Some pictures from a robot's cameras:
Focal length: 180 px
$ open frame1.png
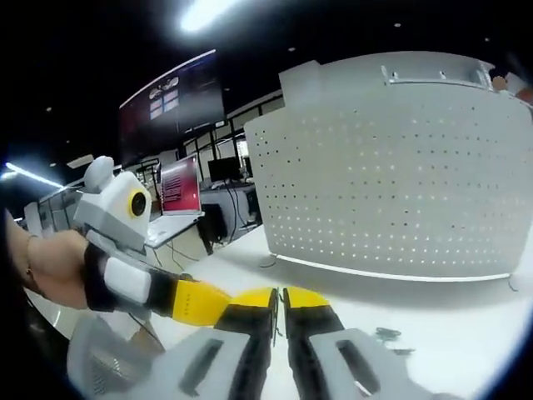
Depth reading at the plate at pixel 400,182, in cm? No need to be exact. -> 24
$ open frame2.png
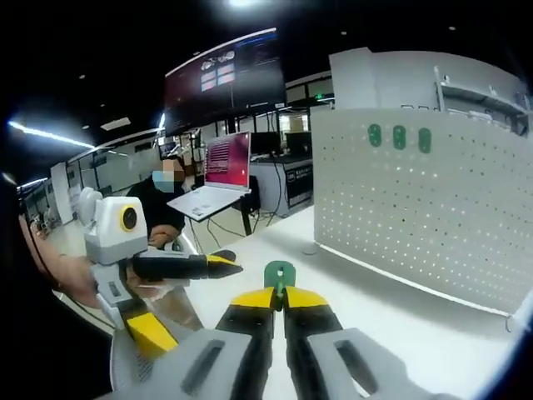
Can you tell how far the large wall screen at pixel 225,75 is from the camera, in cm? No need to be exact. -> 52
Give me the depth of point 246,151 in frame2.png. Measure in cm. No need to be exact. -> 66
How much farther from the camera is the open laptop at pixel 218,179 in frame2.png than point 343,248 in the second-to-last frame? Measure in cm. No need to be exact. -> 45
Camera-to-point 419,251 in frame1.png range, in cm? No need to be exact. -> 25
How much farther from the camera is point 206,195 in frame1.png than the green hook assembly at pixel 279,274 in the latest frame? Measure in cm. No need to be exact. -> 246
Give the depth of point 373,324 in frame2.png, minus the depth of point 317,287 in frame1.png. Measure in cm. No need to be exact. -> -10
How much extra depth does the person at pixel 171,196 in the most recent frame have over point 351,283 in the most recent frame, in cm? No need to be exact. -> 46
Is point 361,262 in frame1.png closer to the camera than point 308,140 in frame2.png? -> Yes
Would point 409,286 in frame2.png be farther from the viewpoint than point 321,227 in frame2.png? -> No
